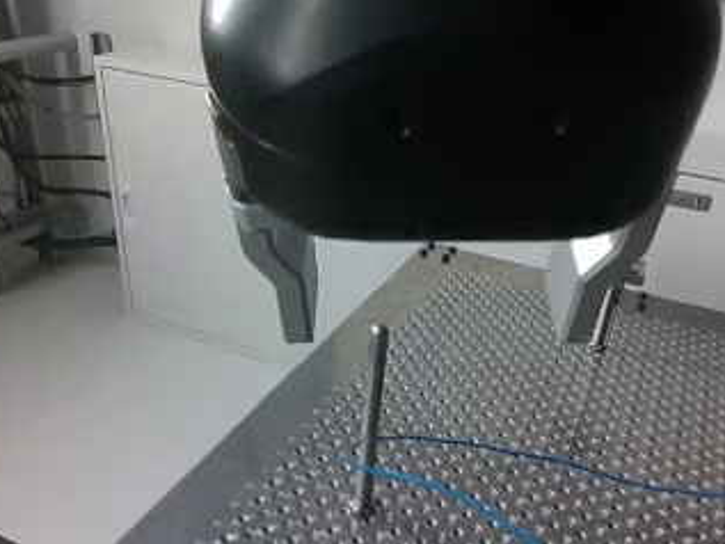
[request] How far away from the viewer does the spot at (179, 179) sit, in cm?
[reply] 168.8 centimeters
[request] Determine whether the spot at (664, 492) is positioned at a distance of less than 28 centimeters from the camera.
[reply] no
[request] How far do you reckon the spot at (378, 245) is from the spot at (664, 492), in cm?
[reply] 104.0 centimeters
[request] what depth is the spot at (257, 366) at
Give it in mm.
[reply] 1795 millimeters
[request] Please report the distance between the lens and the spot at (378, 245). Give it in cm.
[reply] 152.9 centimeters
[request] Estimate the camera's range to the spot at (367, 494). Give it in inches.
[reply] 19.4 inches
